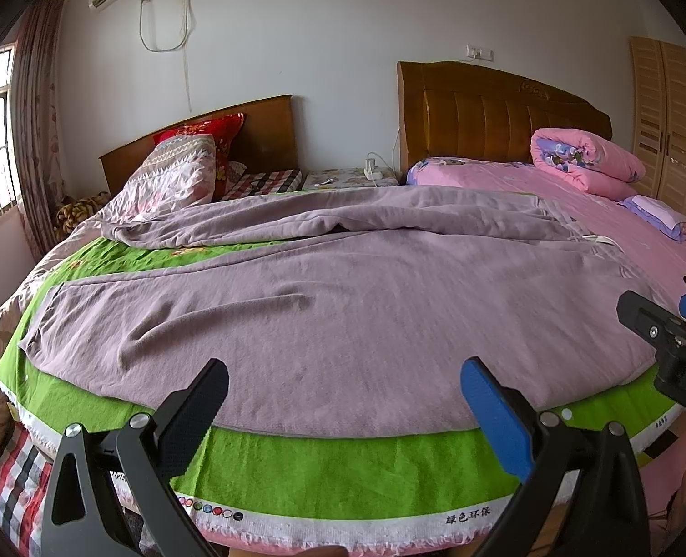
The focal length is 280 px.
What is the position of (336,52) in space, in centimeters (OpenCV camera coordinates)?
(-3.9, -127.3, 120.1)

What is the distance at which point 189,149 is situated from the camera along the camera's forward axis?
1.113 meters

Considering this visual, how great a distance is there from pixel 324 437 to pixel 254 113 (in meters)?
1.676

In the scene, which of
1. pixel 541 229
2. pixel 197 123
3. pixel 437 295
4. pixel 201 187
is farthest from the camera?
pixel 197 123

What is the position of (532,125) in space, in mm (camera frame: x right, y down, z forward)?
(1147, -939, 1238)

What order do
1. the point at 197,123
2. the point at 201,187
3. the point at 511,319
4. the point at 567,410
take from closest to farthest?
the point at 567,410
the point at 511,319
the point at 201,187
the point at 197,123

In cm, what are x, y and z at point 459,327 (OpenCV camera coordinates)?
(9.6, 4.0, 21.5)

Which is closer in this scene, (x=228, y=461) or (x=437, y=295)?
(x=228, y=461)

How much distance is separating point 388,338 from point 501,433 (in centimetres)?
14.7

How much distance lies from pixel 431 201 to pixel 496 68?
1.604m

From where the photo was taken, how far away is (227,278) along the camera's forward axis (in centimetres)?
30.0

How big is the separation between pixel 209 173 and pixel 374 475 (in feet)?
4.228

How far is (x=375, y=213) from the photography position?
0.350 metres

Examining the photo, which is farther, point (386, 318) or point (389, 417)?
point (386, 318)

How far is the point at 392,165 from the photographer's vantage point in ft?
5.141

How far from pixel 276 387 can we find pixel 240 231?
0.281 m

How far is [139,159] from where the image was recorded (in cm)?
143.2

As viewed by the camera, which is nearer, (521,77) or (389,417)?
(389,417)

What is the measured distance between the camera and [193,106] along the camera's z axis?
132.6cm

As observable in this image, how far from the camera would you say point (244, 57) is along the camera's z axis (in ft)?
3.901

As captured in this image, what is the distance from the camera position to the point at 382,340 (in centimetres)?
21.3

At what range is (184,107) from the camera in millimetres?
1322

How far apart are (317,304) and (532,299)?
208 mm
